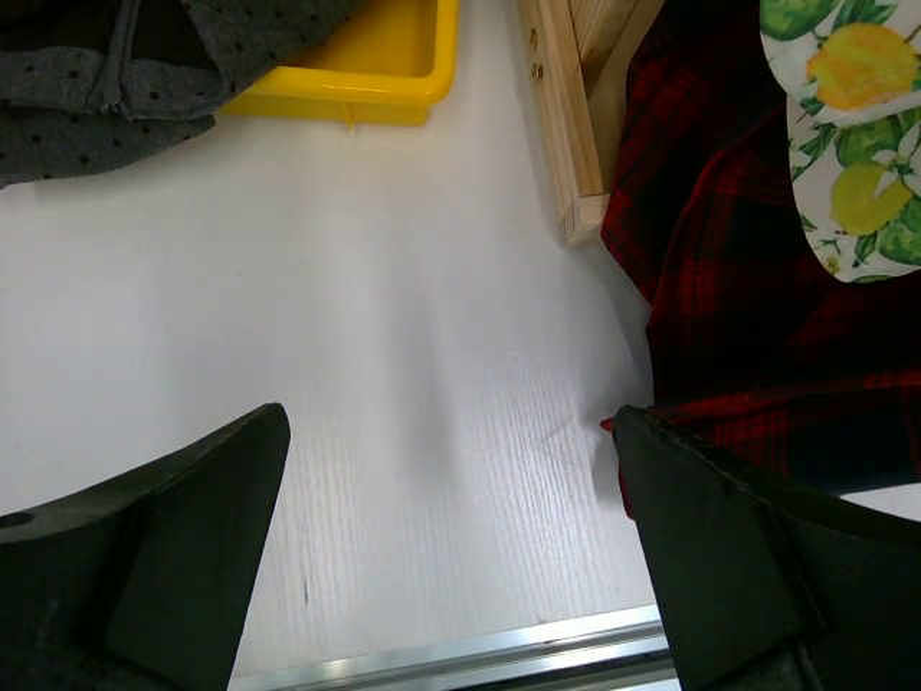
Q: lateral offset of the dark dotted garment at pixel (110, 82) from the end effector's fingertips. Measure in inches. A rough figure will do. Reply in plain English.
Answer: 7 inches to the left or so.
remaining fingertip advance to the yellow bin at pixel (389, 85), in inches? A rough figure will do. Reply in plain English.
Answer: Estimated 9 inches.
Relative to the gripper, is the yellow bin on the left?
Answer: Yes
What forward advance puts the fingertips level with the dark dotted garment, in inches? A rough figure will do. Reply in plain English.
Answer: It's 8 inches.
